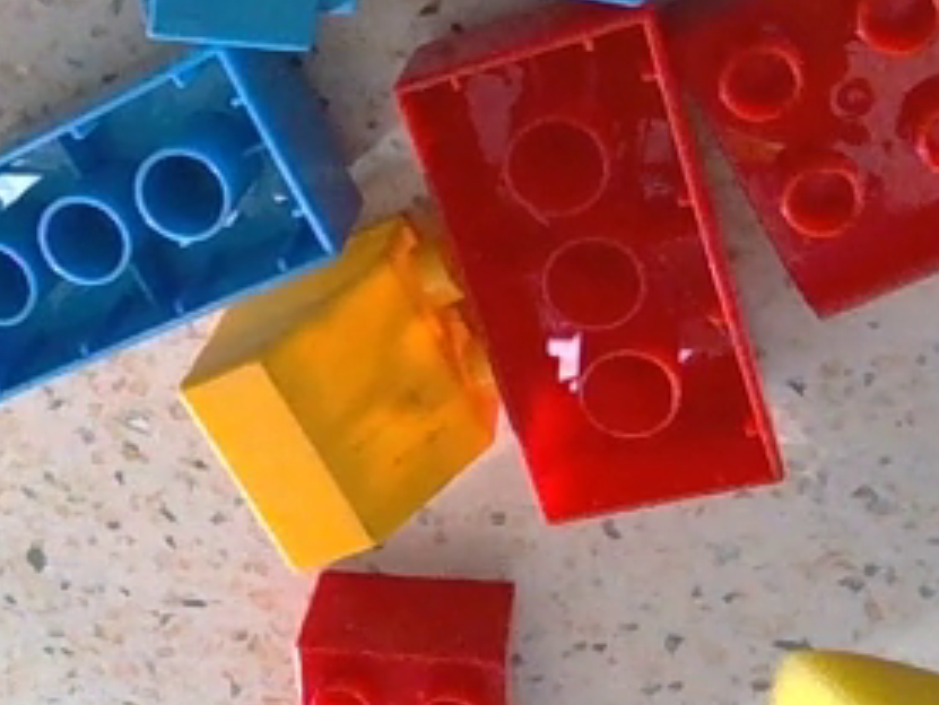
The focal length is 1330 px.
**Question:** If this shot were printed on clear film and looked at from the back, would the long red lego at (547, 120) appear on the left or right of the small red lego at (849, 69)?
**Answer:** right

**Question:** In a horizontally mirrored copy of this shot, the long red lego at (547, 120) sits on which side of the small red lego at (849, 69), right or left?
**Answer:** right

